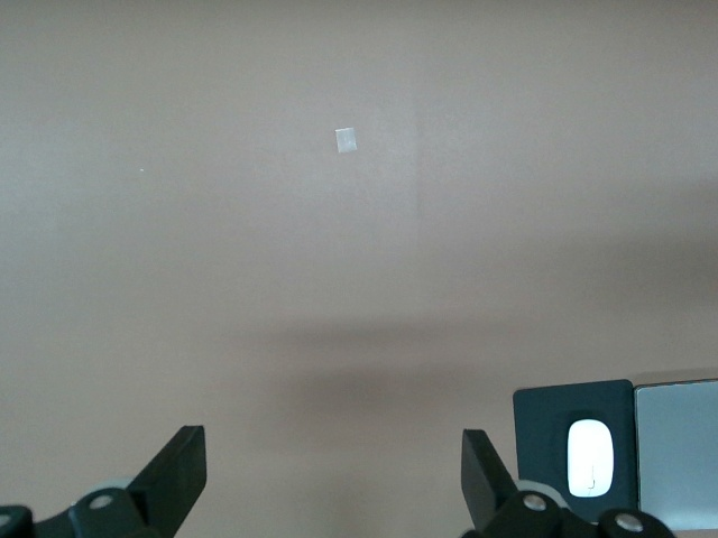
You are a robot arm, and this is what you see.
Camera distance of the table at column 334, row 460? (Unit: centimeters) Digits only.
61.9
100 centimetres: is pixel column 122, row 355 farther than that from the camera? Return a boolean.
False
i need the depth for pixel column 466, row 352
(Unit: centimeters) Digits only.
59.2
